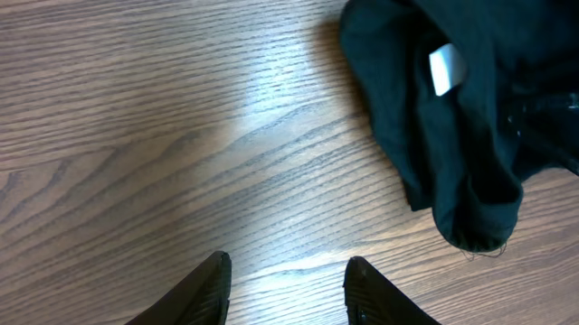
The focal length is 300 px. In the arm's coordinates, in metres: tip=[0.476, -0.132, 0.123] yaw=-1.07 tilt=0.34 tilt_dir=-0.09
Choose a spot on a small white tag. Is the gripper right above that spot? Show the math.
Small white tag: pixel (447, 61)
Where the gripper would land: (254, 179)
Error right in the picture ~ 0.130 m
Error up in the picture ~ 0.085 m
Picture right, in the arm's axes = (cos(yaw), sin(yaw)) = (cos(-1.07), sin(-1.07)) = (0.480, -0.877)
Picture up, in the arm's axes = (-sin(yaw), cos(yaw)) = (0.877, 0.480)
Move = error right * picture right + error up * picture up = 0.130 * (0.480, -0.877) + 0.085 * (0.877, 0.480) = (0.137, -0.073) m
Target = tip + move = (0.476, -0.132) + (0.137, -0.073) = (0.613, -0.205) m
Length of the move = sqrt(0.137**2 + (-0.073)**2) = 0.155 m
Lined up (within 0.02 m)? 0.155 >= 0.02, so no
